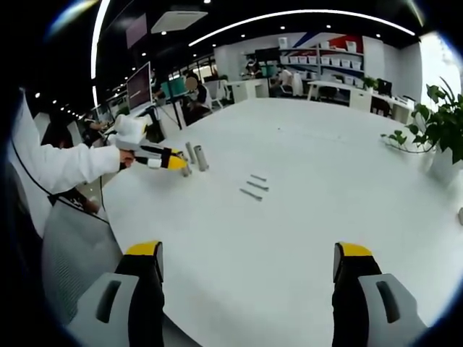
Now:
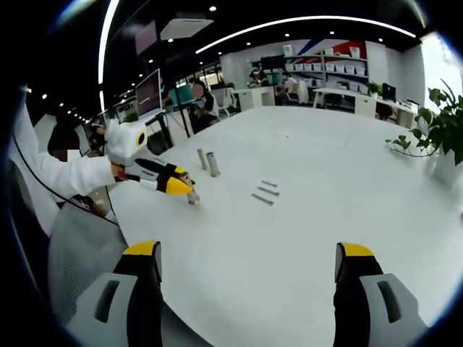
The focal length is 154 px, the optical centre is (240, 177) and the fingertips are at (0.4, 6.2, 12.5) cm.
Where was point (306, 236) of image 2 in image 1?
[298, 233]
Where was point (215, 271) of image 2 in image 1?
[206, 269]
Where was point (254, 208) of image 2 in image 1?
[244, 203]
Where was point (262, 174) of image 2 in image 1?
[253, 167]
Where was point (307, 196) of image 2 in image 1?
[299, 191]
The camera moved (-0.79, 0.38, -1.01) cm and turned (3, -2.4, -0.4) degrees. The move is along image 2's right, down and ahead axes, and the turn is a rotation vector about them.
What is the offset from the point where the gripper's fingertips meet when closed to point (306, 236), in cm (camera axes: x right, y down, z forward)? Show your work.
Same point in image 1: (298, 233)
Lens distortion: too large to triangulate
Estimated depth ≈ 21.5 cm
Right of the camera ≈ 10.4 cm
Down from the camera ≈ 9.3 cm
From the fingertips = (right, down, depth) − fingertips = (10.4, 9.3, 21.5) − (0.4, 6.2, 12.5) = (10.0, 3.1, 9.0) cm
Between the fingers? no
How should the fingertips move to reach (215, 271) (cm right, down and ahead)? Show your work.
Same point in image 1: (206, 269)
Lens distortion: too large to triangulate
Estimated depth ≈ 19.3 cm
Right of the camera ≈ -3.6 cm
Down from the camera ≈ 13.8 cm
From the fingertips = (right, down, depth) − fingertips = (-3.6, 13.8, 19.3) − (0.4, 6.2, 12.5) = (-4.0, 7.6, 6.8) cm
Between the fingers? no
